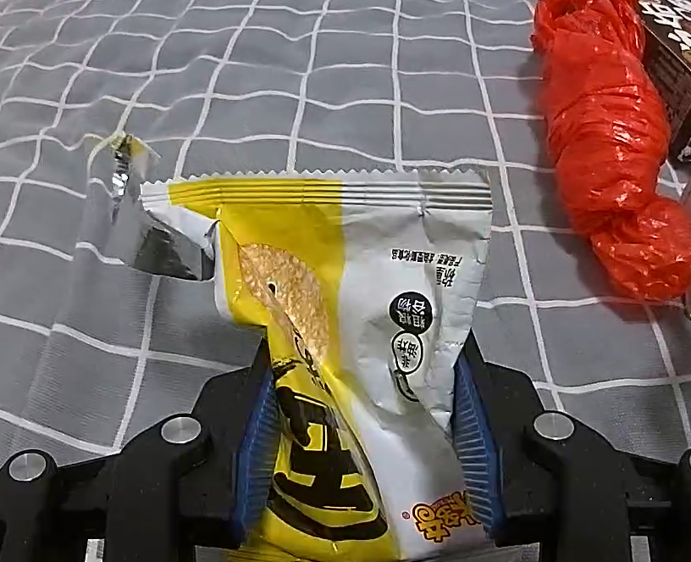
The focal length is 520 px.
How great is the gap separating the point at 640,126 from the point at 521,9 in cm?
20.5

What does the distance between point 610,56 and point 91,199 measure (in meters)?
0.238

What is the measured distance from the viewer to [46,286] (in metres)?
0.183

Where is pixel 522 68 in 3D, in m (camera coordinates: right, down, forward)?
(0.105, -0.124, 0.278)

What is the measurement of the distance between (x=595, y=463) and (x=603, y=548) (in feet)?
0.055

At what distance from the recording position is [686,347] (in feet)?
0.557

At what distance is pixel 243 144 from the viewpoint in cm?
22.9

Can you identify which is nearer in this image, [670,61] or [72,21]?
[670,61]

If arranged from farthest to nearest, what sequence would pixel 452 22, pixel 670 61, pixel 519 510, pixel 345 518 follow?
pixel 452 22 → pixel 670 61 → pixel 345 518 → pixel 519 510

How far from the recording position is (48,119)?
24.4 cm

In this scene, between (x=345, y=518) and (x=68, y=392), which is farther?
(x=68, y=392)

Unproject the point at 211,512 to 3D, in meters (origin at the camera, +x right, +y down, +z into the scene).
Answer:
(-0.019, 0.033, 0.066)

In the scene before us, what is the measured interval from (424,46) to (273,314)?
246 millimetres

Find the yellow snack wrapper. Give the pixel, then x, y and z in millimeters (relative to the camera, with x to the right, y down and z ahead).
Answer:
(348, 331), at (1, 10, 100)

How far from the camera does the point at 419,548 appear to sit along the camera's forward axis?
0.298ft

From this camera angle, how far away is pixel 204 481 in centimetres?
7.2

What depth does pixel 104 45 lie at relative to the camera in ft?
0.951

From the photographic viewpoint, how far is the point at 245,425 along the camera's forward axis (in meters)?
0.081
